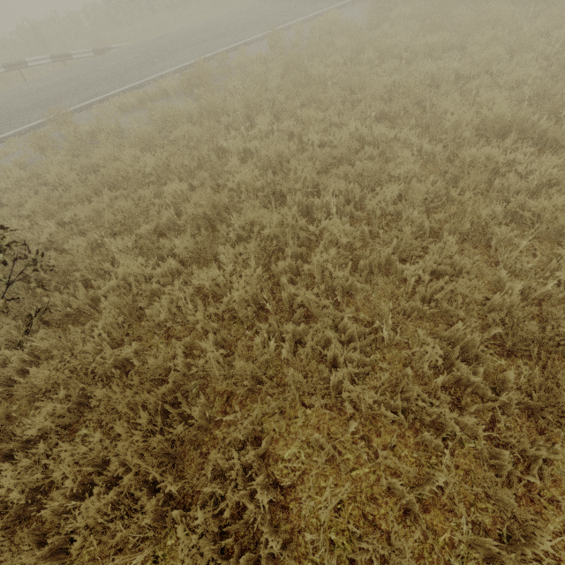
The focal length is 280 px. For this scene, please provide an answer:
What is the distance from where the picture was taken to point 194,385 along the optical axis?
336 cm

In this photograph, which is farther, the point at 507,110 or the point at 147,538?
the point at 507,110

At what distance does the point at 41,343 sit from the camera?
3.70 meters

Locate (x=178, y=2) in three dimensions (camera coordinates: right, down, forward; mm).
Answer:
(-6644, -17952, 18094)

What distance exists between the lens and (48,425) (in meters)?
3.08

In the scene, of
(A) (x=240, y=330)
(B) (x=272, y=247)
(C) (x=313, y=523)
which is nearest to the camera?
(C) (x=313, y=523)

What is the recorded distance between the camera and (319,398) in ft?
9.91

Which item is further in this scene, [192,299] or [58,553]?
[192,299]

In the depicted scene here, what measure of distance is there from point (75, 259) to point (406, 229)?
15.5 ft

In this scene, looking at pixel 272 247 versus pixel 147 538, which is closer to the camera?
pixel 147 538

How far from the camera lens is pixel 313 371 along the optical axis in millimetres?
3209

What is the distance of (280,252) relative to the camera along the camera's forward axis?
14.5ft

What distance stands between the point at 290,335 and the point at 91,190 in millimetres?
5807

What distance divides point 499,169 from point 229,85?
737 centimetres

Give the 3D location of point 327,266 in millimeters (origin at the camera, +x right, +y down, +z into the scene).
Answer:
(562, -202, 3492)

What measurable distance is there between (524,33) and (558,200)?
5.88m

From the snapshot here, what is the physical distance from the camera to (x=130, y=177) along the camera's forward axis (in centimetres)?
581

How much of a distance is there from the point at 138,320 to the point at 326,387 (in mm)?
2837

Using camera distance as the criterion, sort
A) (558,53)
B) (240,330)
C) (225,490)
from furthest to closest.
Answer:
(558,53), (240,330), (225,490)

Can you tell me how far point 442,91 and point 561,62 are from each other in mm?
2140

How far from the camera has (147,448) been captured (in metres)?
2.67

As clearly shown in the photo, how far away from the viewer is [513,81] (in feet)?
18.7

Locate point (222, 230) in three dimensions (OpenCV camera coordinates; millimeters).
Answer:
(-937, -801, 4379)
